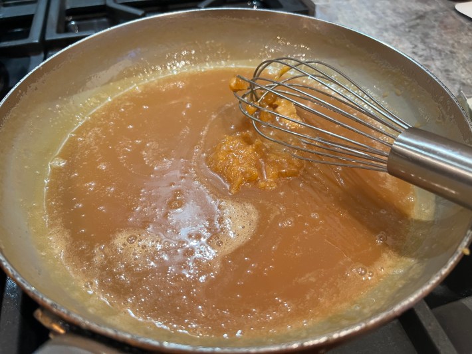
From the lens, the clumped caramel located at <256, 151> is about 30.8 centimeters away.
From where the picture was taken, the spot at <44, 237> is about 27.7 centimeters away.
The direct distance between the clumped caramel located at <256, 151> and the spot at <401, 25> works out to 20.1 centimeters.
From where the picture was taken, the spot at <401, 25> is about 43.0 centimeters away.
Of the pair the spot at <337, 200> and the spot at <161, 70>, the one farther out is the spot at <161, 70>.
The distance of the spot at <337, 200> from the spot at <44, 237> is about 15.6 centimeters.
